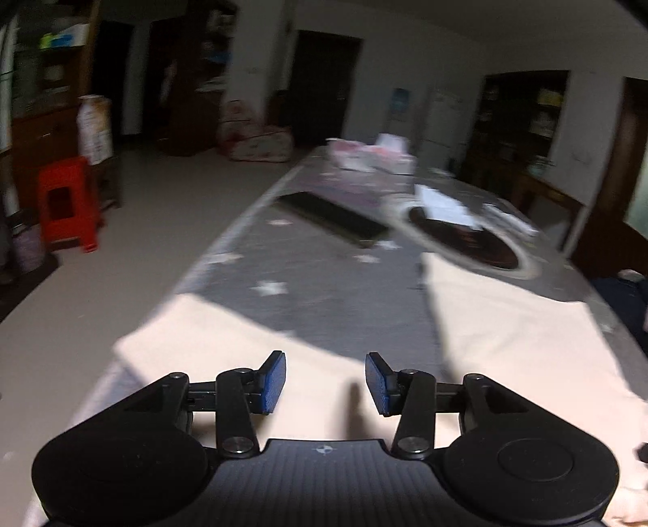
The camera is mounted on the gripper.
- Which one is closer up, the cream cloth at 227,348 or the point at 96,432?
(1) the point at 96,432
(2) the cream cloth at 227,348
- (1)
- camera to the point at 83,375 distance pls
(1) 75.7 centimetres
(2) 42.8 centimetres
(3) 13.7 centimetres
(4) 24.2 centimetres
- (1)
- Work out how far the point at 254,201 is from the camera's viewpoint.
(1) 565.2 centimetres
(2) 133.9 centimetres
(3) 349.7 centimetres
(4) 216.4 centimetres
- (4)
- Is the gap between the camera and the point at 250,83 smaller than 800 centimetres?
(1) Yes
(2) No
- (1)
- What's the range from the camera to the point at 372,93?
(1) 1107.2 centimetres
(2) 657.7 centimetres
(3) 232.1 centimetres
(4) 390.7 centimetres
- (4)
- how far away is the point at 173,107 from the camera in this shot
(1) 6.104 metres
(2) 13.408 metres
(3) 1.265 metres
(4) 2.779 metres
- (4)
